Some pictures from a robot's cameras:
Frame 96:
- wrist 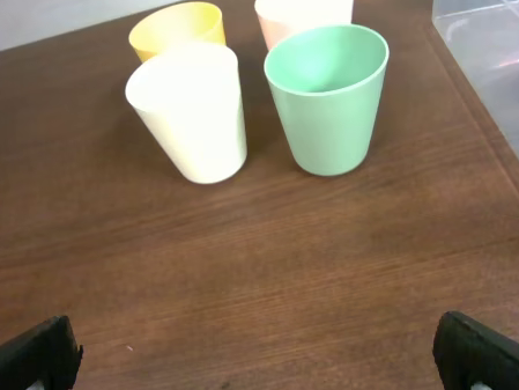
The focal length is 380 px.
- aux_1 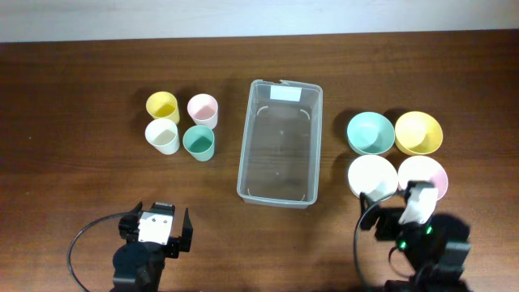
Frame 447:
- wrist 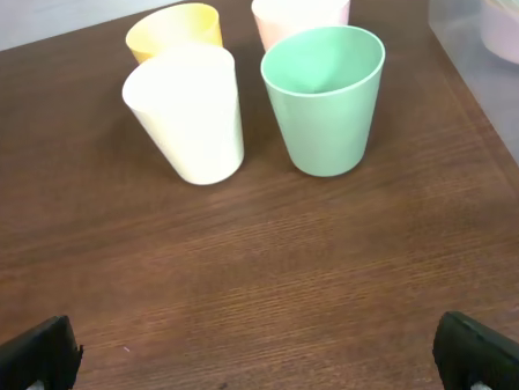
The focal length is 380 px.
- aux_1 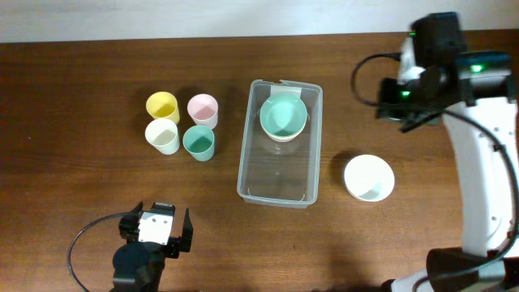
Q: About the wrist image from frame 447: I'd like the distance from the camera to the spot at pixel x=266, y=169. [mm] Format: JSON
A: {"estimate_mm": 300}
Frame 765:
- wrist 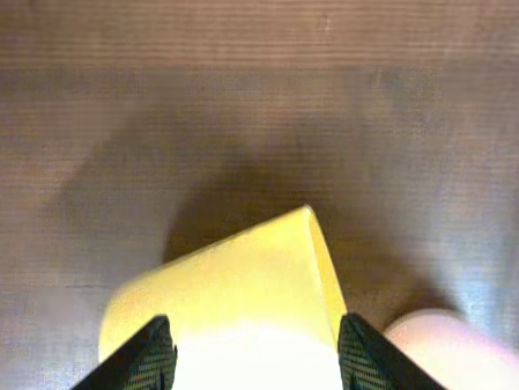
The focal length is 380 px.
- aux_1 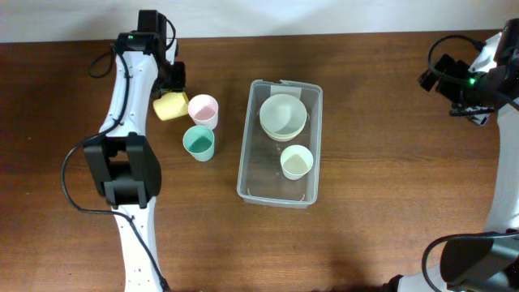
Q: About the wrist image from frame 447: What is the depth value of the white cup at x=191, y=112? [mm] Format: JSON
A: {"estimate_mm": 236}
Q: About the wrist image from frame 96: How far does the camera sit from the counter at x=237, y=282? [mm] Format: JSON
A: {"estimate_mm": 241}
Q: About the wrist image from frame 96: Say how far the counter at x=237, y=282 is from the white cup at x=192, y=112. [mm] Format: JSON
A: {"estimate_mm": 112}
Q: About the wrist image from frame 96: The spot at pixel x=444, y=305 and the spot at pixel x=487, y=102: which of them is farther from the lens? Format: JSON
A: {"estimate": "spot at pixel x=487, y=102"}
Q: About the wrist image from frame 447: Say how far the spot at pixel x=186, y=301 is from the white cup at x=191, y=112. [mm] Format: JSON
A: {"estimate_mm": 120}
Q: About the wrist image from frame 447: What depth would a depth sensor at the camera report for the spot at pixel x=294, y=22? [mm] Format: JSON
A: {"estimate_mm": 269}
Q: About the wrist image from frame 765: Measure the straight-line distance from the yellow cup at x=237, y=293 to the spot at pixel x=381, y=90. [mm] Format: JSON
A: {"estimate_mm": 103}
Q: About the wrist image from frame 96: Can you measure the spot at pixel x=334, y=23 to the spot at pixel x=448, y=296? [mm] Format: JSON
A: {"estimate_mm": 200}
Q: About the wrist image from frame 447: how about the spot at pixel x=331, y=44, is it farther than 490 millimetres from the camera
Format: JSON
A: {"estimate": false}
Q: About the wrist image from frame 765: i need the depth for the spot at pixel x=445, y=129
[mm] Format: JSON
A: {"estimate_mm": 163}
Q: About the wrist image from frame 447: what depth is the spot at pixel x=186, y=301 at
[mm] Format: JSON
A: {"estimate_mm": 240}
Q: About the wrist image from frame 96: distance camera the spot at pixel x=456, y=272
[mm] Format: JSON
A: {"estimate_mm": 218}
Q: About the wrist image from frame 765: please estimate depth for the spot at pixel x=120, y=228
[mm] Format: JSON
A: {"estimate_mm": 172}
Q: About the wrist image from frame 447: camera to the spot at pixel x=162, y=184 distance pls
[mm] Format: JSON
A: {"estimate_mm": 312}
